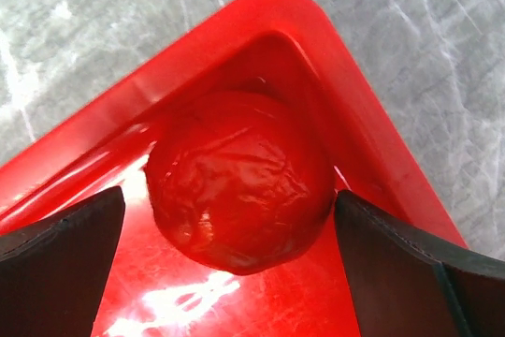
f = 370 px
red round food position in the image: <237, 183>
